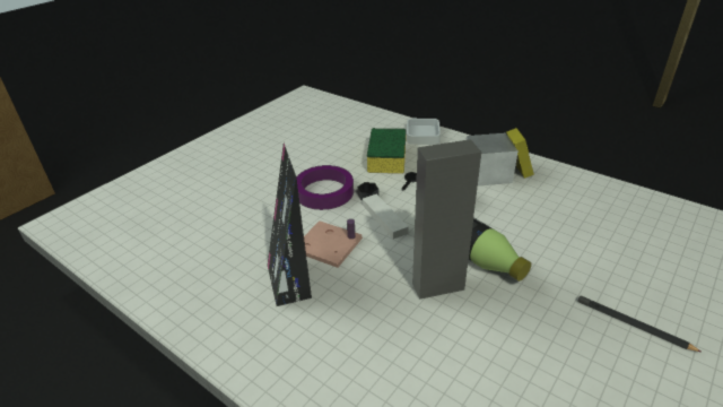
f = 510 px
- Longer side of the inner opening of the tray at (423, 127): 7.1 cm
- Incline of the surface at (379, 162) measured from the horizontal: 89 deg
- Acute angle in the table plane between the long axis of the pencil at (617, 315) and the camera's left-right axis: 38 deg
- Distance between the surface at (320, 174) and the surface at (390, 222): 18.4 cm
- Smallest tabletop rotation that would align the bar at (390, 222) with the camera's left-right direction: 62 deg
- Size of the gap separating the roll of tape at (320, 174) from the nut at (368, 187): 0.7 cm
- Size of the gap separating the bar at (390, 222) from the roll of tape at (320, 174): 2.7 cm
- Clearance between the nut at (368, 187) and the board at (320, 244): 8.5 cm
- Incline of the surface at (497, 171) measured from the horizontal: 90 deg
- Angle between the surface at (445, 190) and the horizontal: 90 deg
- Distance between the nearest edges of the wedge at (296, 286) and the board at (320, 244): 0.7 cm
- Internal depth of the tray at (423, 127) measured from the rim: 1.5 cm
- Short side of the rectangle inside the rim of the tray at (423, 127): 5.9 cm
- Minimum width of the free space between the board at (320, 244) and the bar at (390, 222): 3.9 cm
